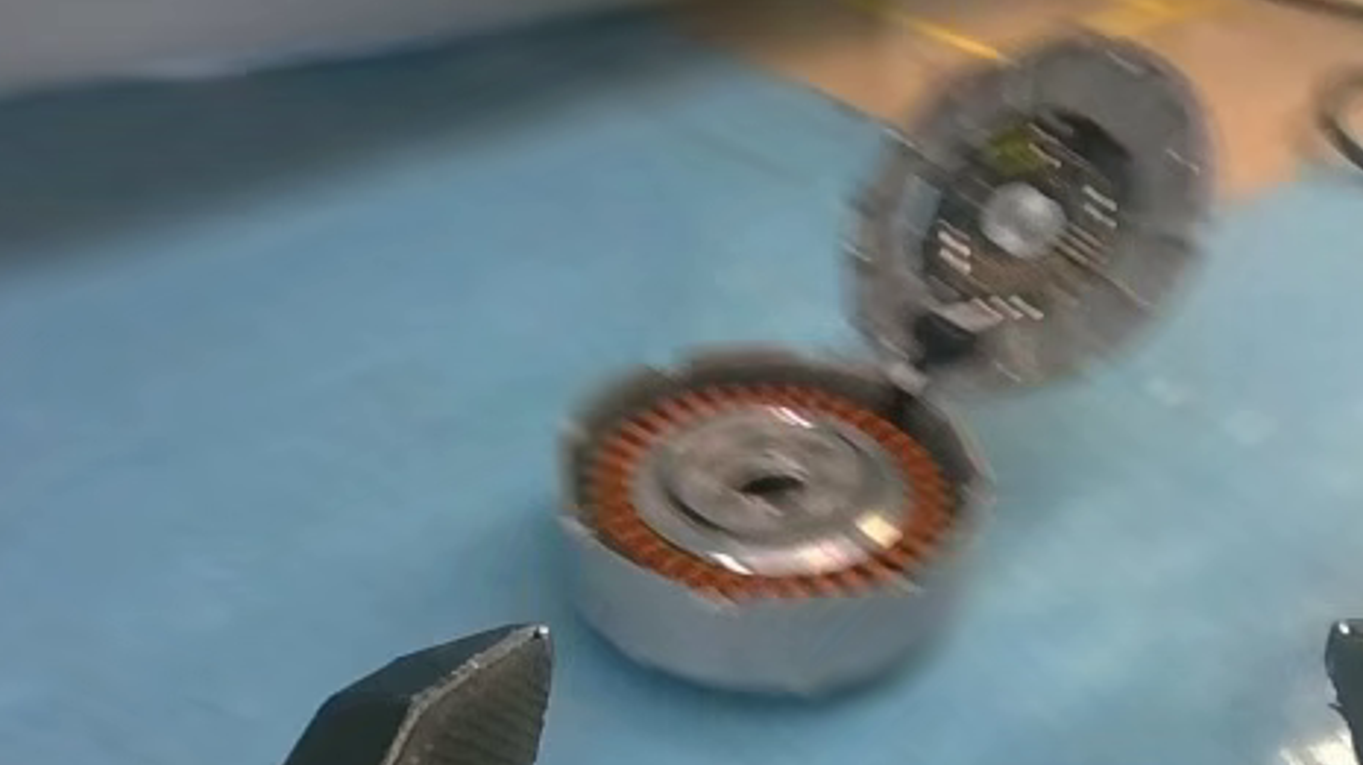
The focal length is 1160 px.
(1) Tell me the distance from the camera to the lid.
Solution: about 26.4cm
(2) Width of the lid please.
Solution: about 8.7cm
